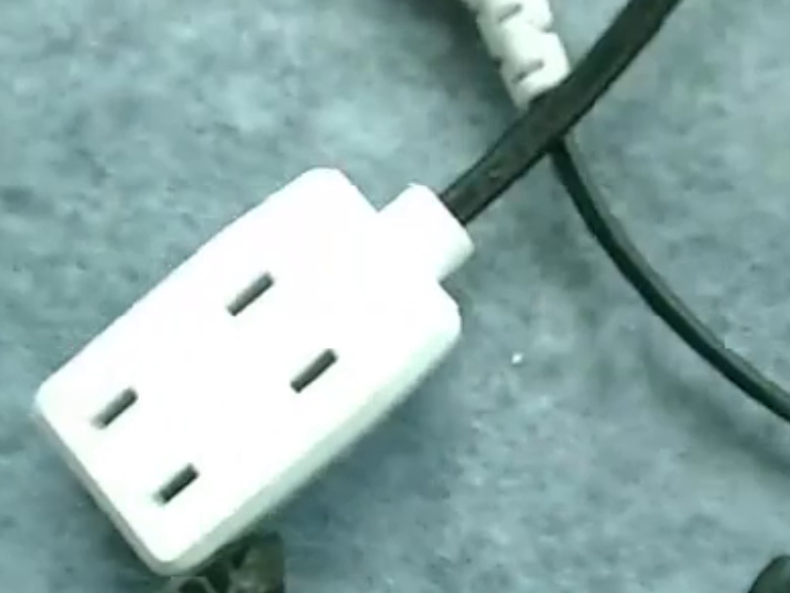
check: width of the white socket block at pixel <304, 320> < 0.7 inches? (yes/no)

no

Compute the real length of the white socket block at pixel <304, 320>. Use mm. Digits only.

54

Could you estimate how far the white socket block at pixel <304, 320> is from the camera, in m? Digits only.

0.107

